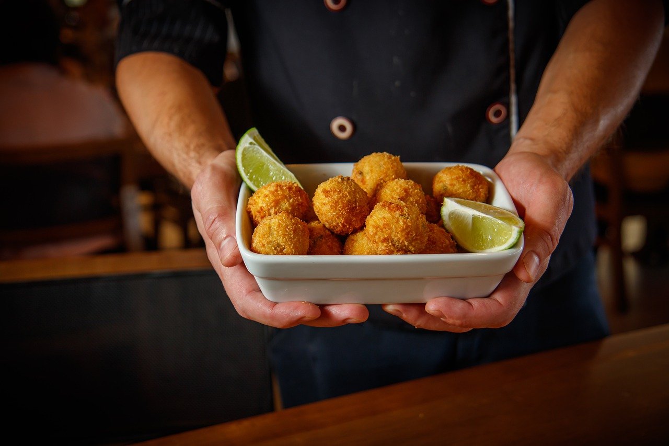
Query: i need the depth for the lime wedge at pixel (481, 225)
Result: 55.6 cm
Query: What's the camera's distance to the golden breaded croquette at pixel (278, 201)?
Result: 57.9 cm
Query: How far do you reckon the white ceramic dish at pixel (377, 267) is from the lime wedge at pixel (481, 225)?
Result: 9.5 cm
Query: What's the as-the-crow-flies distance from pixel (78, 362) to the golden breaded croquette at pixel (278, 201)?
Result: 41.4 cm
Query: The white ceramic dish at pixel (377, 267) or pixel (652, 11), farther from camera?
Result: pixel (652, 11)
Query: How far into the scene is pixel (355, 91), counting from the camera?
Result: 73.2 cm
Query: distance from camera to pixel (386, 137)?
Result: 74.5 cm
Query: Camera distance of pixel (78, 362)?
Result: 85.6 cm
